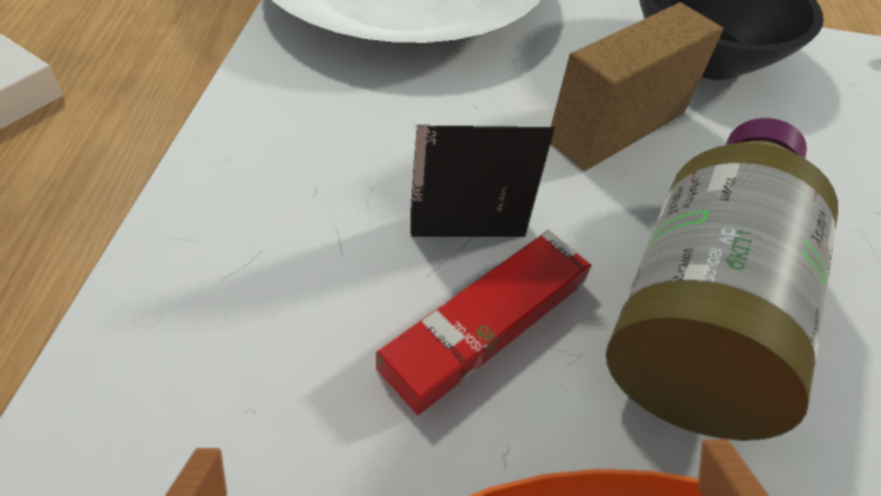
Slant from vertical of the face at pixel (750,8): 36°
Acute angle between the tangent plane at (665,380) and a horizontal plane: 90°
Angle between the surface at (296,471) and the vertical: 90°
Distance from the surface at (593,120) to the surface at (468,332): 11 cm
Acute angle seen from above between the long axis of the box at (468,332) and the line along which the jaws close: 41°
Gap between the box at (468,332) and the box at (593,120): 5 cm
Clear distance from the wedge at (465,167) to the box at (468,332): 1 cm
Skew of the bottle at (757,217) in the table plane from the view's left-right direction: 63°
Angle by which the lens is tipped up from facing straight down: 39°
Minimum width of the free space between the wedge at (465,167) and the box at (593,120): 4 cm
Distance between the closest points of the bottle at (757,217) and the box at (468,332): 2 cm
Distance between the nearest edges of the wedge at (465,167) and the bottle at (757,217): 4 cm
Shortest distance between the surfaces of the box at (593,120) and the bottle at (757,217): 4 cm
